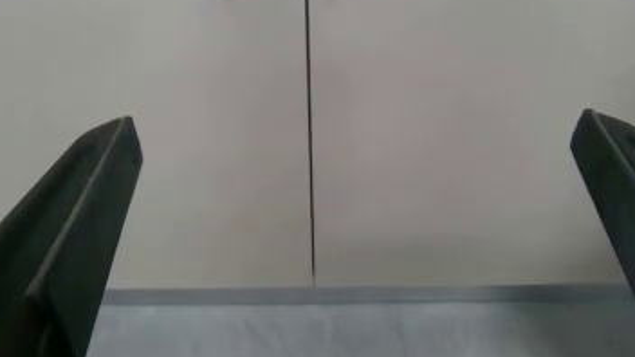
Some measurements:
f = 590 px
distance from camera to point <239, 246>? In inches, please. Roughly 27.2 in from the viewpoint.
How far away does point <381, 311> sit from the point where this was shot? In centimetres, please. It's about 84.7 cm away.
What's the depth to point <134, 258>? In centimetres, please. Approximately 70.3 cm.
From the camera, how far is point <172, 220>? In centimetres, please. About 65.8 cm.
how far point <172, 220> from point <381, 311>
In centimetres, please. Close to 34.7 cm.
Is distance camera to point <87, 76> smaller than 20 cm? no
